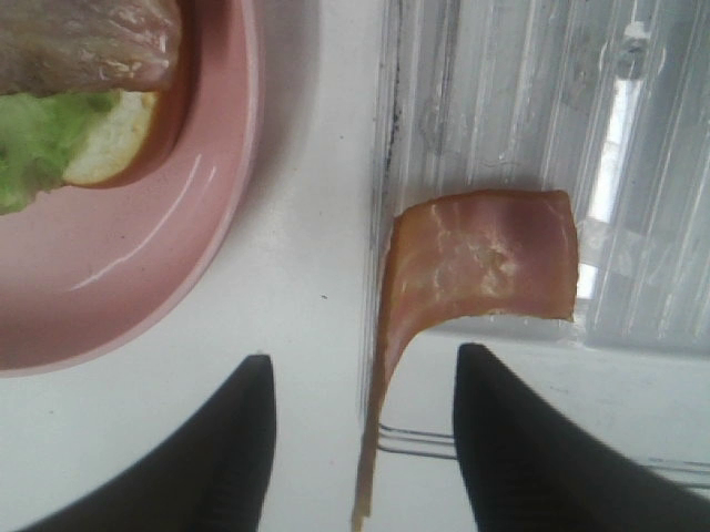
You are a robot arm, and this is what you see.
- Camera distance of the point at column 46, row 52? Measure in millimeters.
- The depth is 134 millimeters.
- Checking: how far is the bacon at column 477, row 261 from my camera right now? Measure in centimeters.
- 16.9 centimeters or so.
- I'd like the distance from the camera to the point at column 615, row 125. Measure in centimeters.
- Around 15.8 centimeters.
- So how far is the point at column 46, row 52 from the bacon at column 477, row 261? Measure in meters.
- I'd say 0.127 meters.
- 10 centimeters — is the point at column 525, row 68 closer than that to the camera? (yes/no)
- No.
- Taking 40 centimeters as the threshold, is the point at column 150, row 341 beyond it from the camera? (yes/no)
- No.
